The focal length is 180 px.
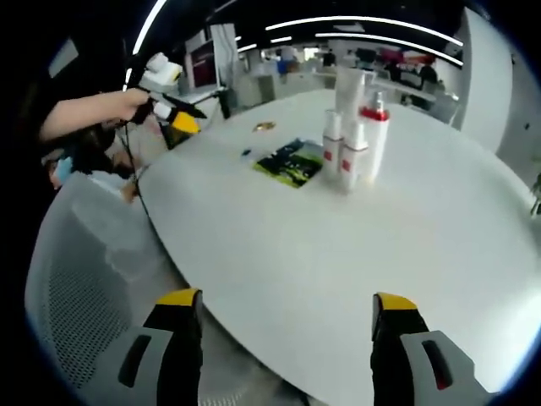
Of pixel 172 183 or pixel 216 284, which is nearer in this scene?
pixel 216 284

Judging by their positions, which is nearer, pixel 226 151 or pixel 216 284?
pixel 216 284

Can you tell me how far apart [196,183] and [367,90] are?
0.349m

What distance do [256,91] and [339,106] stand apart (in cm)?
355.9

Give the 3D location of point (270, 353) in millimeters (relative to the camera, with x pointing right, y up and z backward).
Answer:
(-10, -138, -134)

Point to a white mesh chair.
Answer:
[76, 279]

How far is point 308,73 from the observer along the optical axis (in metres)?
2.111

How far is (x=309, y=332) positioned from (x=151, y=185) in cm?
46.6

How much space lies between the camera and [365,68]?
1869 millimetres

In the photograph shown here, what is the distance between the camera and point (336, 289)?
0.567 ft

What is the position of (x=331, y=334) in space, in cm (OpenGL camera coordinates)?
(5.0, -12.1, -14.1)

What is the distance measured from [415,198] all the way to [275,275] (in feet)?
0.857

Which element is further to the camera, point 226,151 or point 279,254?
point 226,151

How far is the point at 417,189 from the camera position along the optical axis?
10.23 inches

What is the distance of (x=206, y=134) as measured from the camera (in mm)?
543

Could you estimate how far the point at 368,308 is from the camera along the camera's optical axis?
152 mm

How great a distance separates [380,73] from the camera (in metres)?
2.204

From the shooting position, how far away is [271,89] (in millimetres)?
2731

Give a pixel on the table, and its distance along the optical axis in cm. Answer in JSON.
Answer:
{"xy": [338, 254], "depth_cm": 20.2}
